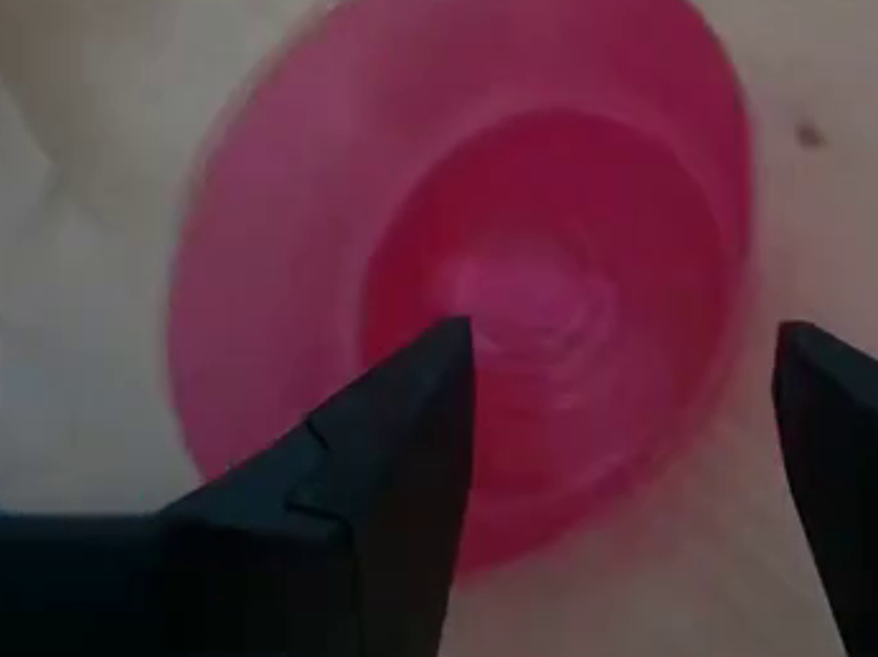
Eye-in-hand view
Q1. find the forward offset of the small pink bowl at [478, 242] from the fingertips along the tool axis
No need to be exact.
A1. approximately 8cm

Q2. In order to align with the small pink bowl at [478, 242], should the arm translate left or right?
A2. left

